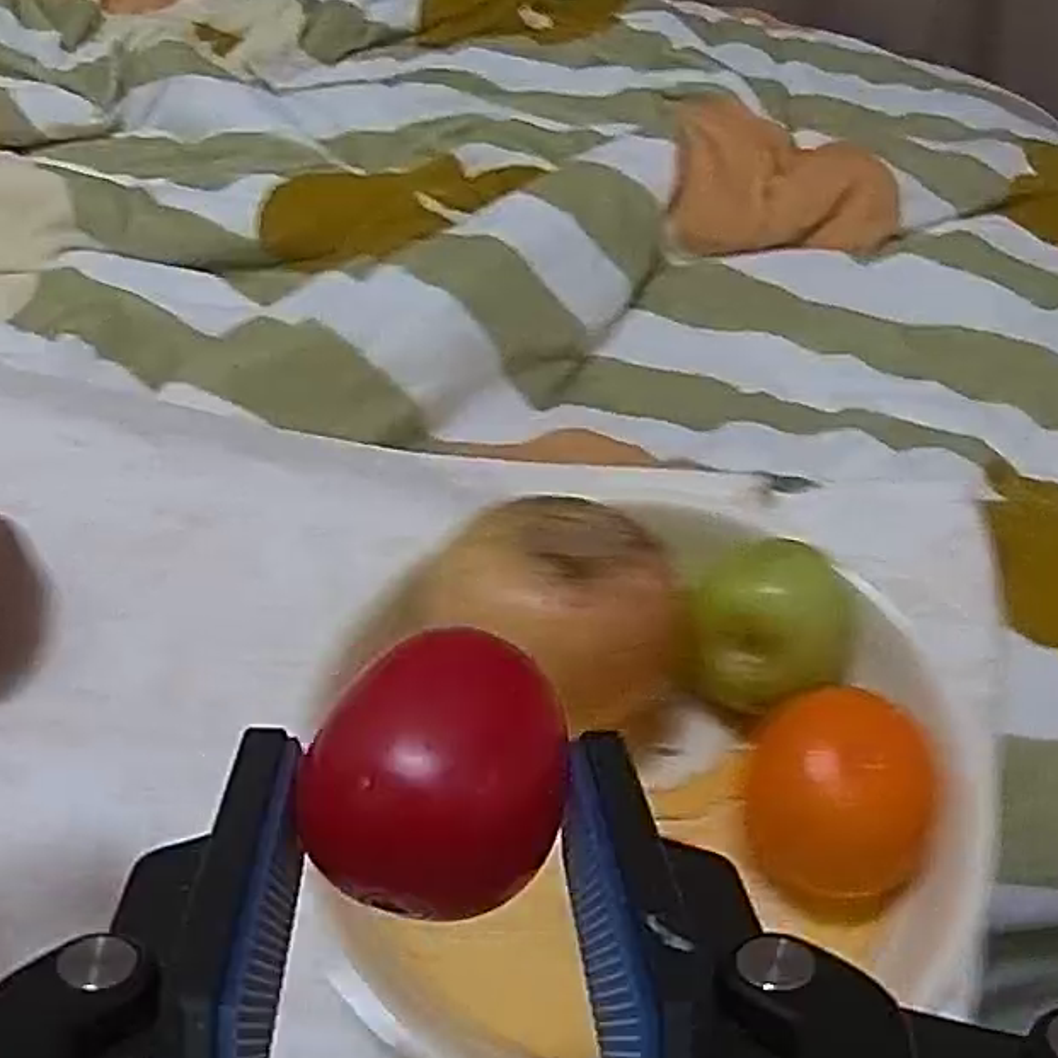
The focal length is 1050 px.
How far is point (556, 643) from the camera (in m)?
0.265
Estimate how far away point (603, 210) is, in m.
0.752
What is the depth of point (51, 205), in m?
0.794
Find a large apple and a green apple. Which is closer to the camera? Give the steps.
Large apple: pixel (426, 796), depth ~ 10.4 cm
Green apple: pixel (767, 612), depth ~ 28.6 cm
Comparison: 10.4 < 28.6
Closer to the camera: large apple
